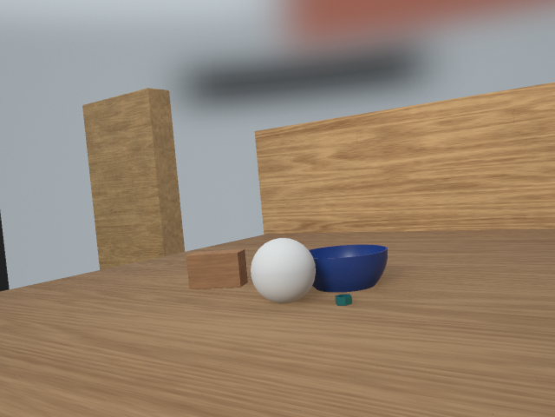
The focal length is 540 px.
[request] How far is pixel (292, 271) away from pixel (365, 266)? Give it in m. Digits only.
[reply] 0.08
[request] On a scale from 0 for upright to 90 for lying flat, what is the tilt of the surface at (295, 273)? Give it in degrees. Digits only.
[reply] 3
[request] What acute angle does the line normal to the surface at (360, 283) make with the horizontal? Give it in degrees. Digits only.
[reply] 35
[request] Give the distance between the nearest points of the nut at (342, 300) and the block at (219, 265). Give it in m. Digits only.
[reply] 0.14
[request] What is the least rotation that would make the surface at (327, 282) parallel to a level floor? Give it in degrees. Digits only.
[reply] 59
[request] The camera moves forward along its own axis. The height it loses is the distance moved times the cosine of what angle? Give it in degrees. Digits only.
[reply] 87
